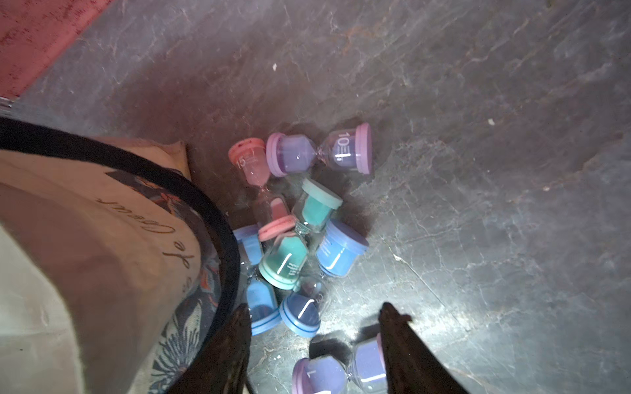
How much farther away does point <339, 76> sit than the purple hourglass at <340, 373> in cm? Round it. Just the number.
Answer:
4
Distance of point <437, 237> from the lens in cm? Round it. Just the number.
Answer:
20
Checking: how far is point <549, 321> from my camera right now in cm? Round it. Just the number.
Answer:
17
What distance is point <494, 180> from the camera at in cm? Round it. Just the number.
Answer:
19
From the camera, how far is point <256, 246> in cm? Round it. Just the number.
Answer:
25
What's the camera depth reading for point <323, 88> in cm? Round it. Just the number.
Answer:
25
